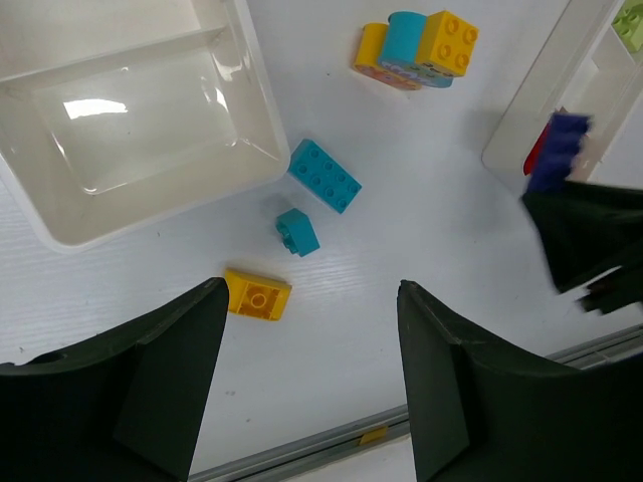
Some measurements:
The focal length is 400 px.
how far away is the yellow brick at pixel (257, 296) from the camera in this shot 345 millimeters, roughly.
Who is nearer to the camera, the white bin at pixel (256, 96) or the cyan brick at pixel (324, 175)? The white bin is nearer.
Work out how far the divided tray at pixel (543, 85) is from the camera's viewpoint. Roughly 379 millimeters.
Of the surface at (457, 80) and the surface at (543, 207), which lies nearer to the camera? Looks like the surface at (543, 207).
